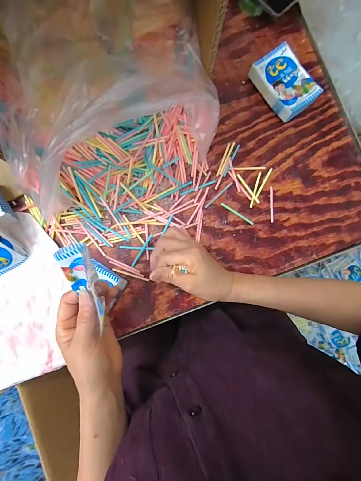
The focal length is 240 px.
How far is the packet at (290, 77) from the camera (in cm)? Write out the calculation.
Edge pixels: (263, 56), (304, 109)
Physical span ≈ 11.5 cm
Apparent span = sqrt((304 - 263)^2 + (109 - 56)^2) = 67 px
Distance from the camera = focal length * physical span / apparent span = 240 * 11.5 / 67 = 41.2 cm
